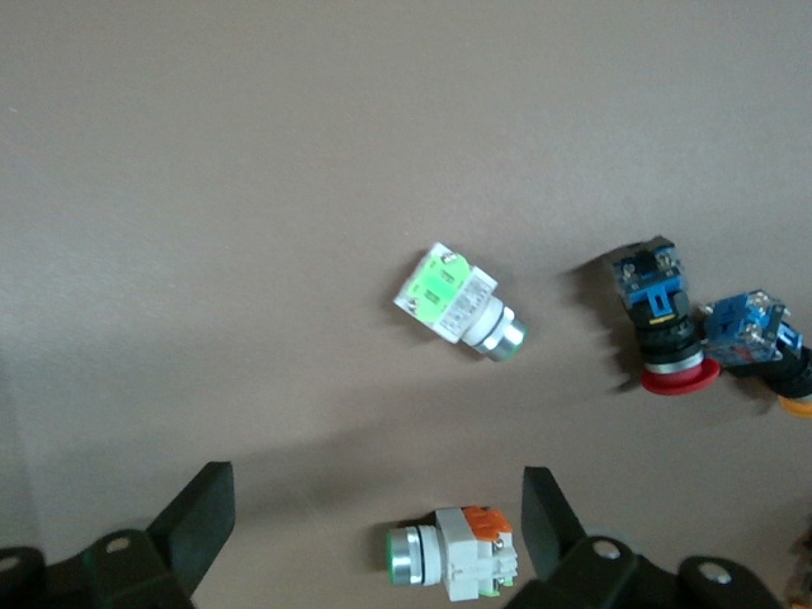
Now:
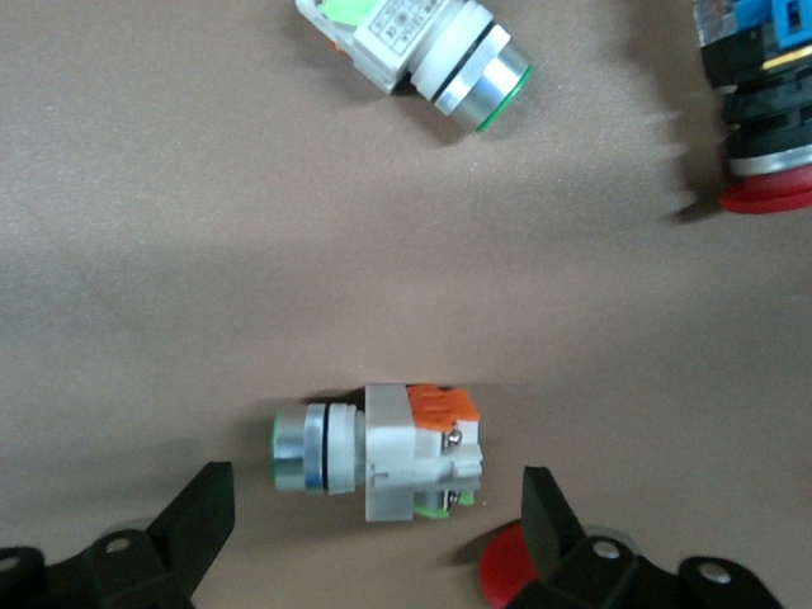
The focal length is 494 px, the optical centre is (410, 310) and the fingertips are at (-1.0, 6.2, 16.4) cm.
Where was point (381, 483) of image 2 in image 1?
[458, 577]
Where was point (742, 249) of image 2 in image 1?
[659, 411]
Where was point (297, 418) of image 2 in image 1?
[402, 537]
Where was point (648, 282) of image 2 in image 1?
[605, 430]
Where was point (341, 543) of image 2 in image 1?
out of view
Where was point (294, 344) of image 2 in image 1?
[391, 487]
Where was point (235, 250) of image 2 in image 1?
[354, 436]
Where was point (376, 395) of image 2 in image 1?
[444, 517]
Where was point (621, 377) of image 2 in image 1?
[596, 491]
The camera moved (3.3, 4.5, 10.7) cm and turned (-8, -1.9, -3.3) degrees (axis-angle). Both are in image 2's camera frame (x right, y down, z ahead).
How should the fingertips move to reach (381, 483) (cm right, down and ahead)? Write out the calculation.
Same point in image 1: (458, 577)
Lens distortion: small
With the camera's turn undone = (458, 577) rotated by (8, 1.9, 3.3) degrees = (458, 497)
Shift in x = 458 − 381 = 77 px
Pixels from centre = 458 − 410 = 48 px
Depth = (focal length × move right − pixels from centre × move ahead) / shift = (494 × 3.3 − 48 × 10.7) / 77 = (1630.2 − 513.6) / 77 = 1116.6 / 77 = 14.5 cm
Right of the camera = (x − centre x) × depth / focal length = (381 − 410) × 14.5 / 494 = -0.9 cm
Down from the camera = (y − centre y) × depth / focal length = (483 − 310) × 14.5 / 494 = 5.1 cm
Offset = (right, down, depth) − fingertips = (-0.9, 5.1, 14.5) − (-1.0, 6.2, 16.4) = (0.1, -1.1, -1.9) cm
Between the fingers? maybe
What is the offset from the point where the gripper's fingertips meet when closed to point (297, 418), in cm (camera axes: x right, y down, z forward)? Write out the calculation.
Same point in image 1: (402, 537)
Lens distortion: small
With the camera's turn undone = (402, 537) rotated by (8, 1.9, 3.3) degrees = (408, 458)
Shift in x = 408 − 297 = 111 px
Pixels from centre = 408 − 410 = -2 px
Depth = (focal length × move right − pixels from centre × move ahead) / shift = (494 × 3.3 − (-2) × 10.7) / 111 = (1630.2 − (-21.4)) / 111 = 1651.6 / 111 = 14.9 cm
Right of the camera = (x − centre x) × depth / focal length = (297 − 410) × 14.9 / 494 = -3.4 cm
Down from the camera = (y − centre y) × depth / focal length = (418 − 310) × 14.9 / 494 = 3.3 cm
Offset = (right, down, depth) − fingertips = (-3.4, 3.3, 14.9) − (-1.0, 6.2, 16.4) = (-2.4, -2.9, -1.5) cm
Between the fingers? no
